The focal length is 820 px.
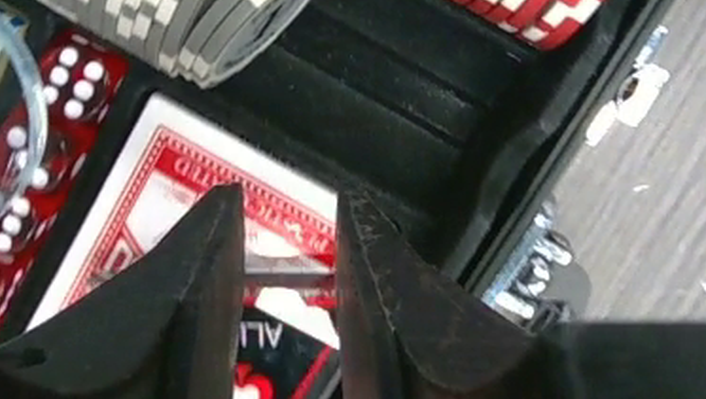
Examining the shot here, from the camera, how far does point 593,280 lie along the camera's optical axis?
0.222 m

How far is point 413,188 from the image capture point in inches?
7.56

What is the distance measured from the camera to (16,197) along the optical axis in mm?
186

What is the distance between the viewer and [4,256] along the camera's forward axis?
0.194m

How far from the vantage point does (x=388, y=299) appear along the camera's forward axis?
9.0 cm

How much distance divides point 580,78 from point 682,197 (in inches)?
2.72

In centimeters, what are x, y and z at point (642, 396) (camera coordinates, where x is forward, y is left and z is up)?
(3.5, -1.1, -0.8)

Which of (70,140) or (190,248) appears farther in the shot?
(70,140)

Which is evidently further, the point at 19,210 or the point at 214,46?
the point at 19,210

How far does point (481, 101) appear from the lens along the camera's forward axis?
197 mm

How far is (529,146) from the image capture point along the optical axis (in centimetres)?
17.3

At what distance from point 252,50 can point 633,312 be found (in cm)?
12.3

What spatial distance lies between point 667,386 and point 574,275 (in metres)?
0.182

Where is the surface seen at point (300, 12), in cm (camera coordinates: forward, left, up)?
(19.3, 1.3, 4.5)

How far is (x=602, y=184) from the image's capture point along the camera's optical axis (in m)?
0.214

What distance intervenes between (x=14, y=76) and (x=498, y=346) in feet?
0.450

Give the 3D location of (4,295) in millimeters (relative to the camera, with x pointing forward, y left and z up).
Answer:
(198, 85, -23)

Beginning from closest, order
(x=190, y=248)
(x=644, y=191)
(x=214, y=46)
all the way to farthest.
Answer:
1. (x=190, y=248)
2. (x=214, y=46)
3. (x=644, y=191)

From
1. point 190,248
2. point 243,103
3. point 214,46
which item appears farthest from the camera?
point 243,103

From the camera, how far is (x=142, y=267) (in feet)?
0.328

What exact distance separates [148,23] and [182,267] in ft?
0.241

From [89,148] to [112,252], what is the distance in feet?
0.083
